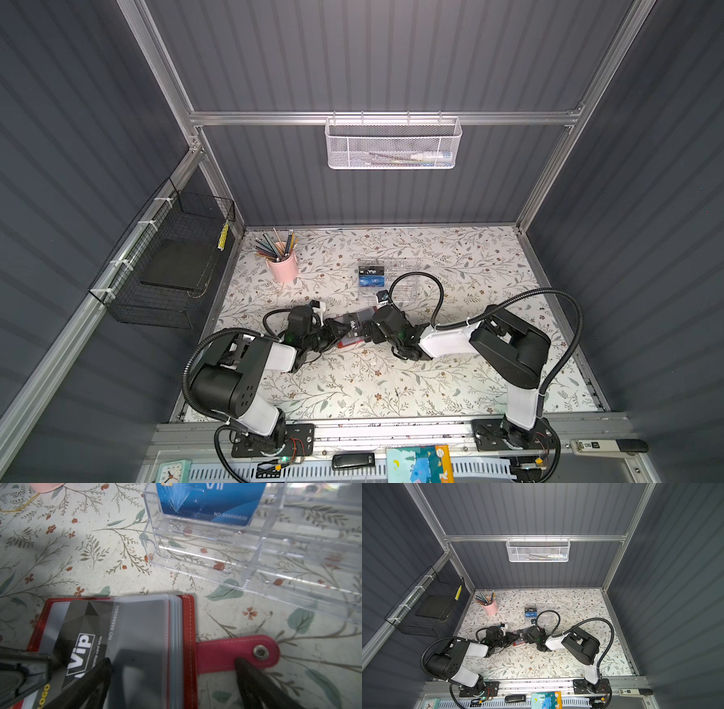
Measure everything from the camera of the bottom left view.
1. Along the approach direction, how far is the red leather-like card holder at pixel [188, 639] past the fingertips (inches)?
0.6 inches
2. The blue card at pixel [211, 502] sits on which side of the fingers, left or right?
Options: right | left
right
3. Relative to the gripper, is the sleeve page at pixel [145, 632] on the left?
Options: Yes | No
Yes
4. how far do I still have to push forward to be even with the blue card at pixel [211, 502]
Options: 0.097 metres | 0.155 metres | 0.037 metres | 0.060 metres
0.060 metres
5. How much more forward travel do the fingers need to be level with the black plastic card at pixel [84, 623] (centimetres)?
2.2 centimetres
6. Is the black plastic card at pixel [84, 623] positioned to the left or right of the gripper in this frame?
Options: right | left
left
